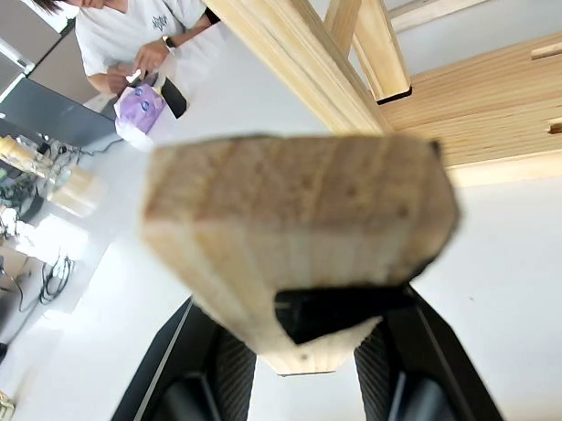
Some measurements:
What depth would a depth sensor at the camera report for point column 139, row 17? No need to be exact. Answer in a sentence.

Point column 139, row 17 appears at a camera distance of 40 inches.

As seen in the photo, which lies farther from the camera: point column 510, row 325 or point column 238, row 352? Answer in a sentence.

Looking at point column 510, row 325 and point column 238, row 352, the one further back is point column 510, row 325.

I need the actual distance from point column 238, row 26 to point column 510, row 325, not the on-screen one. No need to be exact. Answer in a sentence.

In the real scene, point column 238, row 26 and point column 510, row 325 are separated by 9 inches, point to point.

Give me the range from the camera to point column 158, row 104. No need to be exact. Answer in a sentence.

Relative to the camera, point column 158, row 104 sits at a depth of 30 inches.

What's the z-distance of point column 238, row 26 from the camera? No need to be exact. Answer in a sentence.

The range from the camera to point column 238, row 26 is 6 inches.

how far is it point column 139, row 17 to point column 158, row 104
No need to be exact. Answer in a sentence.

As the crow flies, point column 139, row 17 to point column 158, row 104 is 19 inches.

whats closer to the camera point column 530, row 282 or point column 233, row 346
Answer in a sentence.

Of point column 530, row 282 and point column 233, row 346, the one in front from the camera's view is point column 233, row 346.

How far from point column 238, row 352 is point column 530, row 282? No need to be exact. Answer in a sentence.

distance from point column 530, row 282 to point column 238, row 352 is roughly 8 inches

